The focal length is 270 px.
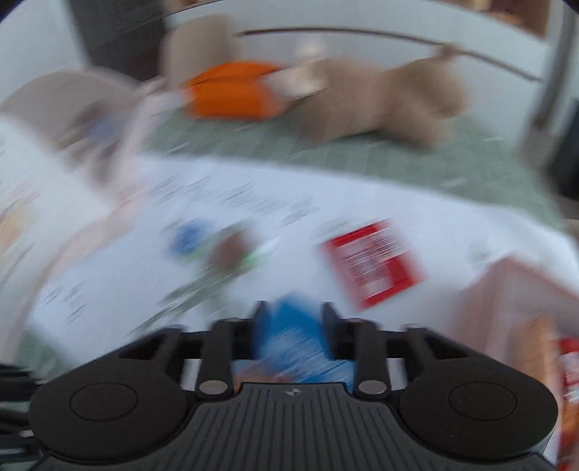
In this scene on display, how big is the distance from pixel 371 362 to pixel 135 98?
0.58 m

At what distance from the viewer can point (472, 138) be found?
0.32 metres

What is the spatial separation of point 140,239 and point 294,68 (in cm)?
26.1

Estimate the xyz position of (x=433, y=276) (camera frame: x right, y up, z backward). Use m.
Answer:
(0.121, -0.028, -0.208)

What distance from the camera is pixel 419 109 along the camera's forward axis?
0.26m

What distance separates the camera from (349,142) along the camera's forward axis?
12.46 inches

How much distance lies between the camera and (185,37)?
0.83m

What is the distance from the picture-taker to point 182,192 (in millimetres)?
291

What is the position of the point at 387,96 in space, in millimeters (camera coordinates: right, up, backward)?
(110, 171, -266)

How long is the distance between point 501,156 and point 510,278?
27.3 centimetres

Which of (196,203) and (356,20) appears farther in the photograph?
(356,20)

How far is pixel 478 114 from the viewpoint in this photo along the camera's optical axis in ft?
2.78

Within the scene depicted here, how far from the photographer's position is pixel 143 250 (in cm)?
25.0

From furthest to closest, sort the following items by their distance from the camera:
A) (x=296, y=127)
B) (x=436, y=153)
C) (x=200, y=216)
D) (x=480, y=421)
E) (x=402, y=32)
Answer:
(x=402, y=32), (x=296, y=127), (x=436, y=153), (x=200, y=216), (x=480, y=421)

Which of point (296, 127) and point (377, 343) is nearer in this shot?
point (377, 343)

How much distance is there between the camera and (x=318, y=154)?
0.31 meters

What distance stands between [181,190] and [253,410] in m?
0.29

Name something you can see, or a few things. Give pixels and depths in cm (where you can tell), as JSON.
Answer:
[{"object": "blue crinkly packet", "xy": [300, 348]}, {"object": "pinkish box", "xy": [507, 308], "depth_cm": 12.3}]
